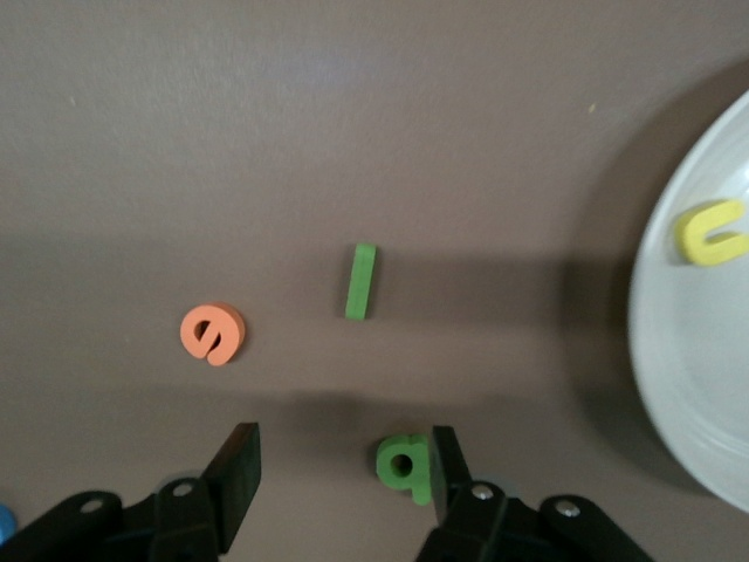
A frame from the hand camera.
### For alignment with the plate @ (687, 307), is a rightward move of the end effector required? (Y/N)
Y

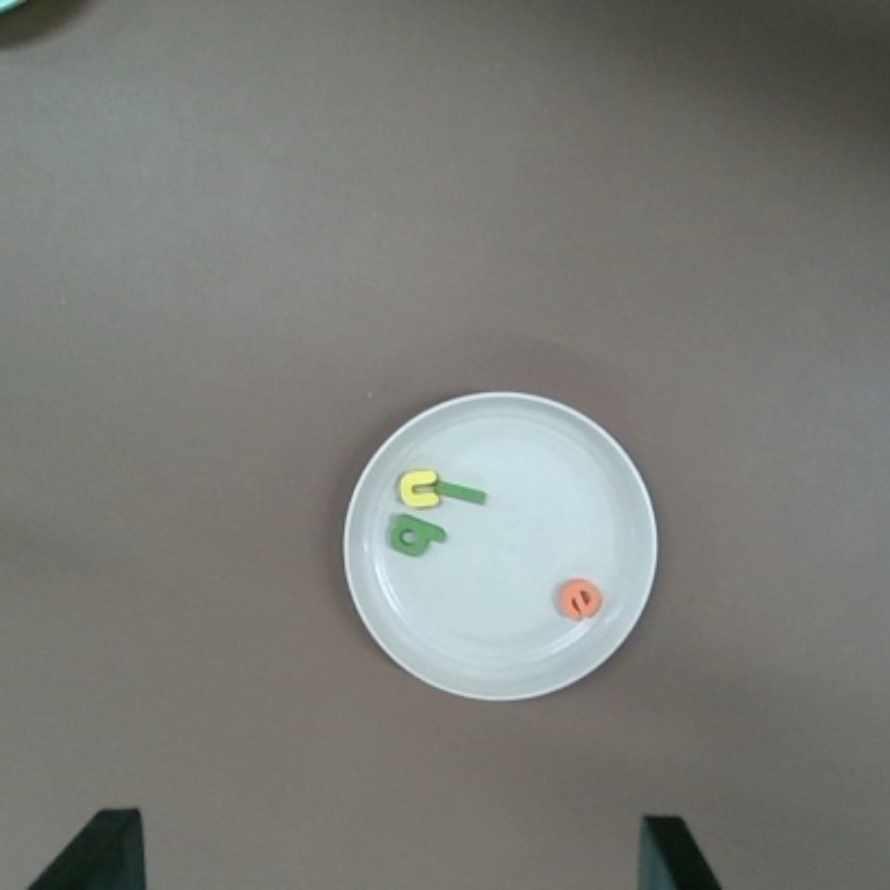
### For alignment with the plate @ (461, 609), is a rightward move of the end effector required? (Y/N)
Y

